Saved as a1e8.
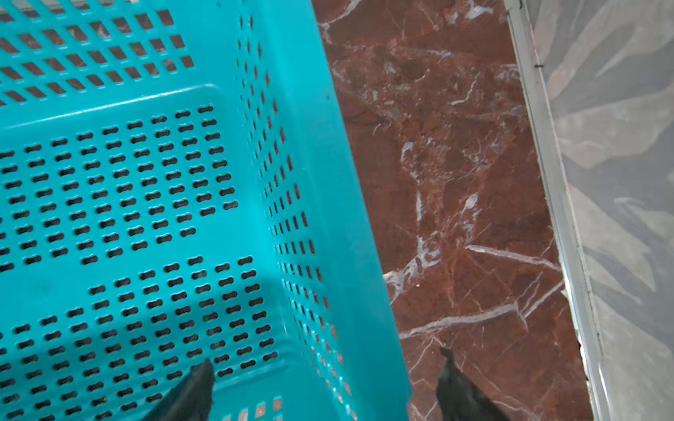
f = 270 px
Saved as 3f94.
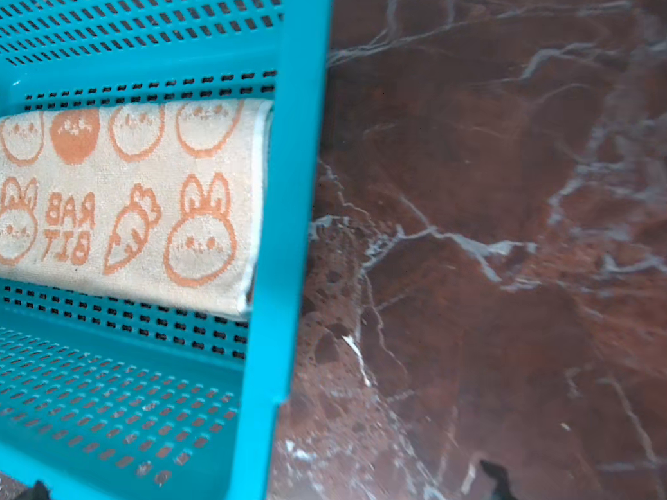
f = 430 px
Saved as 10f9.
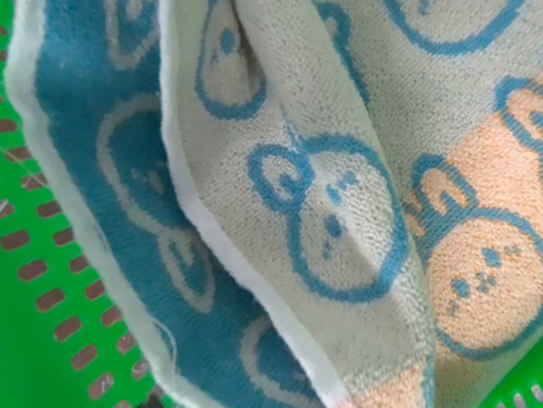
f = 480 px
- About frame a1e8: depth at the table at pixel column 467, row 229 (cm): 21.5
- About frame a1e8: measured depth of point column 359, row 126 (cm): 20.4
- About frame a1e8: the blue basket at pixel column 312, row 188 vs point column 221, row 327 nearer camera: blue basket at pixel column 312, row 188
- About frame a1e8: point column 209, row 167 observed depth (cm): 17.8
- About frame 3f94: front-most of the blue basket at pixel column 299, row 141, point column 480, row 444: blue basket at pixel column 299, row 141
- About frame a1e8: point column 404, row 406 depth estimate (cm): 7.8
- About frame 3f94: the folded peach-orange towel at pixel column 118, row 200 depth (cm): 27.8
